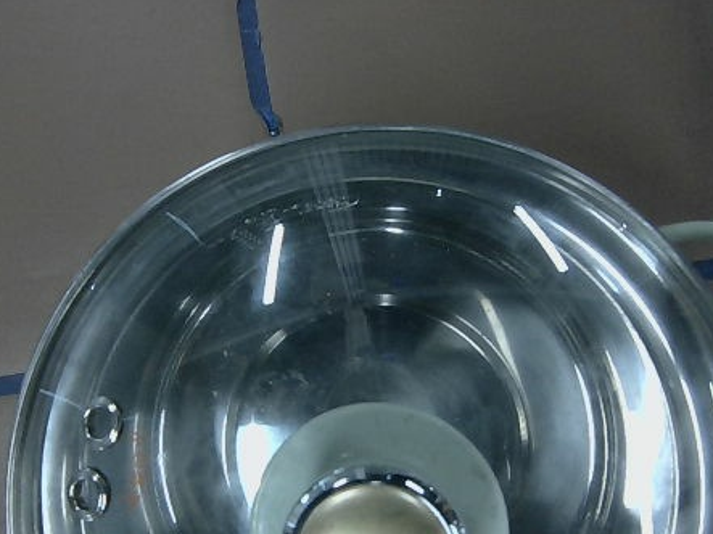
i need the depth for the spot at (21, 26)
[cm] 38.7 centimetres
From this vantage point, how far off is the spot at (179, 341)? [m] 0.285 metres
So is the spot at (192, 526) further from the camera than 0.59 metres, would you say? no
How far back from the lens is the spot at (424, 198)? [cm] 26.2 centimetres
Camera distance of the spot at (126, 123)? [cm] 38.2 centimetres
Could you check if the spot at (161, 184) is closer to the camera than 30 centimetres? no
